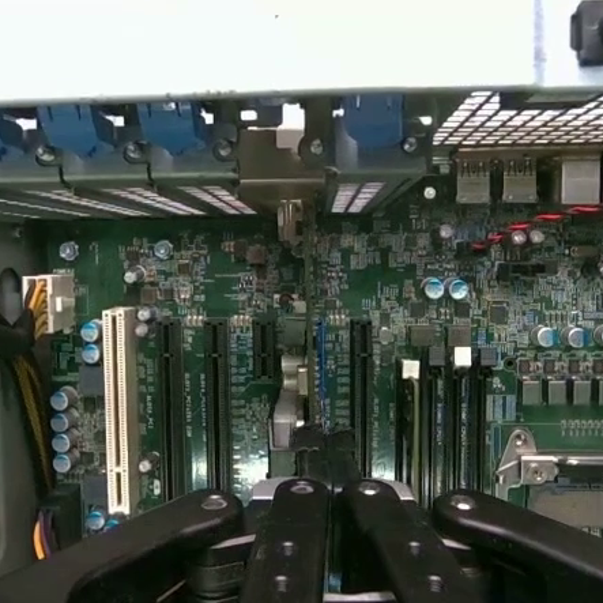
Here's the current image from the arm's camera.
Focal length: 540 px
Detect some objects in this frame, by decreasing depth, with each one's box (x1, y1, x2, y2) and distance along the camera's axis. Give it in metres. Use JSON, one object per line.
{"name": "black memory slot", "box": [204, 319, 233, 490], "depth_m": 0.229}
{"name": "blue silver capacitor", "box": [84, 510, 106, 532], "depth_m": 0.229}
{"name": "blue silver capacitor", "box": [49, 385, 79, 412], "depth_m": 0.227}
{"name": "blue silver capacitor", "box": [82, 344, 101, 365], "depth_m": 0.226}
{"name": "blue silver capacitor", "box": [80, 320, 102, 343], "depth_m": 0.225}
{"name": "black memory slot", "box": [157, 320, 189, 500], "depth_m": 0.224}
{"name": "black memory slot", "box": [252, 319, 280, 380], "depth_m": 0.222}
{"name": "black memory slot", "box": [350, 320, 373, 476], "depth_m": 0.221}
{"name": "black memory slot", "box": [461, 366, 490, 491], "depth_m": 0.221}
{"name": "blue silver capacitor", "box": [422, 278, 445, 301], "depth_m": 0.220}
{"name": "white expansion slot", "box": [102, 308, 140, 515], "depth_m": 0.219}
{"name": "blue silver capacitor", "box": [444, 278, 470, 301], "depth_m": 0.219}
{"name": "white power connector", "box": [22, 274, 75, 335], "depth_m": 0.218}
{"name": "blue plastic clip", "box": [38, 105, 117, 158], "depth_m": 0.108}
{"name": "blue plastic clip", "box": [137, 102, 207, 157], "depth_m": 0.107}
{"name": "blue plastic clip", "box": [343, 94, 404, 150], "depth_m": 0.105}

